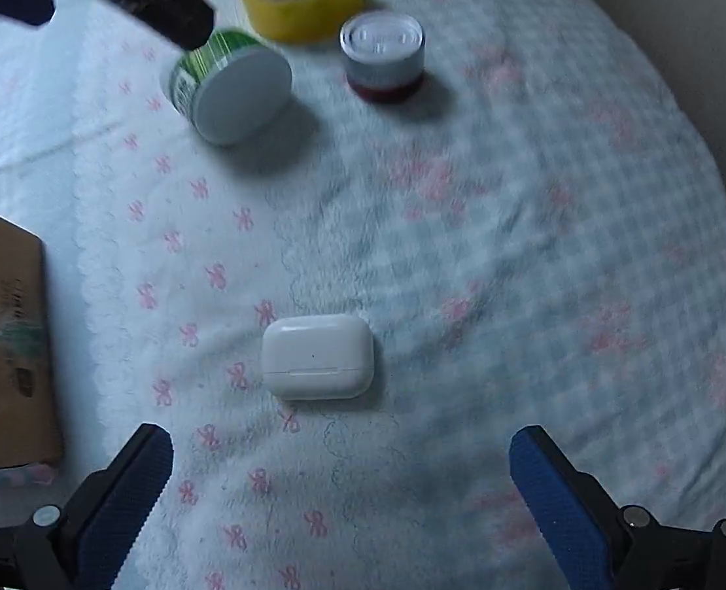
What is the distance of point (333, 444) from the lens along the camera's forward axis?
0.194 m

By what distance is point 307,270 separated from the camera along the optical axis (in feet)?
0.708

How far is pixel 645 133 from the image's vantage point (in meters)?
0.231

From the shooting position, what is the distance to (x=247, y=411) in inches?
7.89

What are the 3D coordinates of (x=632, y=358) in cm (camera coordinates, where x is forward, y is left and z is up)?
(19.6, -16.0, -3.4)

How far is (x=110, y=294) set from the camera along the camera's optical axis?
0.216m

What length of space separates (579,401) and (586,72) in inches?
9.48

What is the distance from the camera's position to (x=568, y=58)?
0.243m

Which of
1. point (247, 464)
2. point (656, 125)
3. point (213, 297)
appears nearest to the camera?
point (247, 464)

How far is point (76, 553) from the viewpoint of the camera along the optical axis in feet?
0.167

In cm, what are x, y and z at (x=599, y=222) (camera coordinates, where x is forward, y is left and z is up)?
(21.5, -14.6, 4.6)

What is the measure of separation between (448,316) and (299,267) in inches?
3.30

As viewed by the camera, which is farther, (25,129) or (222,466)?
(25,129)

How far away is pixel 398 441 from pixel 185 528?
132mm

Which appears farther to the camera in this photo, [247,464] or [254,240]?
[254,240]

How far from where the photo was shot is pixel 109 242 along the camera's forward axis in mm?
223

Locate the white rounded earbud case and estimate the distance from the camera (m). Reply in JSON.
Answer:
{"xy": [316, 356], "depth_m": 0.194}

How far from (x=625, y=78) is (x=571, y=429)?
27.8cm
